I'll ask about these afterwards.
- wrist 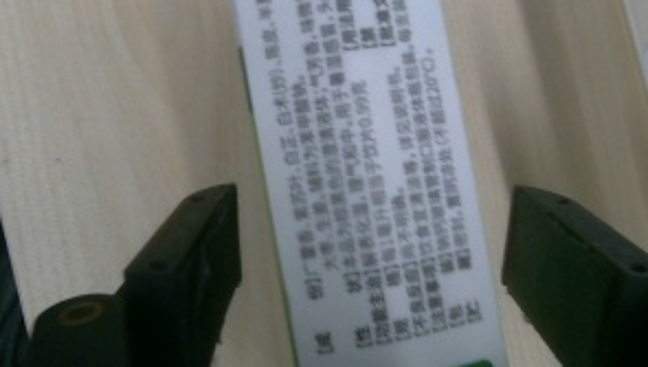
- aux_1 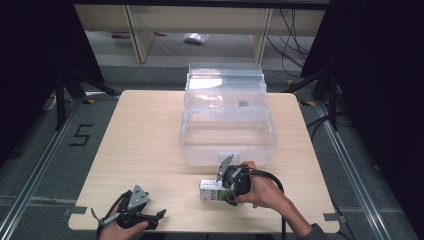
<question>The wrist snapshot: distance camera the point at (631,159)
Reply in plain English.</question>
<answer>158 millimetres or so.</answer>
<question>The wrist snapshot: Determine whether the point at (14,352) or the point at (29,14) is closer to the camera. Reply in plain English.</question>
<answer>It looks like the point at (29,14) is nearer.</answer>
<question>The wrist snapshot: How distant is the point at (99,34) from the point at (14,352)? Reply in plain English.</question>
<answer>176 millimetres</answer>
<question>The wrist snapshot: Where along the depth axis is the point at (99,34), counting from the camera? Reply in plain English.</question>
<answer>151 millimetres, roughly.</answer>
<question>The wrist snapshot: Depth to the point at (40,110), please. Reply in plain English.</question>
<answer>It's roughly 150 millimetres from the lens.</answer>
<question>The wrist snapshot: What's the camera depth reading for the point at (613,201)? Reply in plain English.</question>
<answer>It's about 158 millimetres away.</answer>
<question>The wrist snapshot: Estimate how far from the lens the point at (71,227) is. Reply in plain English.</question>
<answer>The point at (71,227) sits about 150 millimetres away.</answer>
